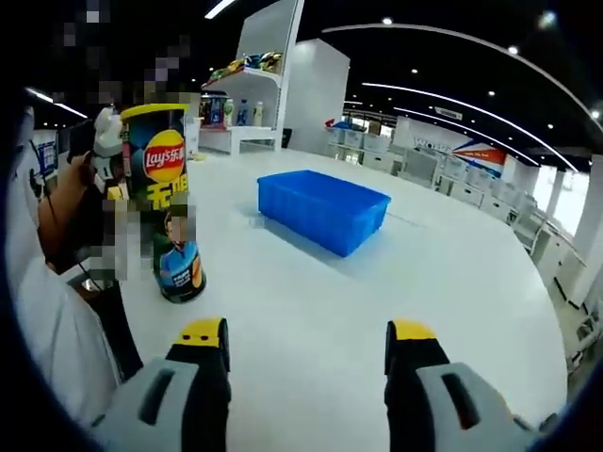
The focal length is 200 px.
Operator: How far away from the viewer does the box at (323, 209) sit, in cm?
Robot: approx. 30 cm
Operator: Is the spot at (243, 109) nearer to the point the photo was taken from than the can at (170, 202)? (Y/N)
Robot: N
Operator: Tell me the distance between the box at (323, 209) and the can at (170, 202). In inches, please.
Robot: approx. 9 in
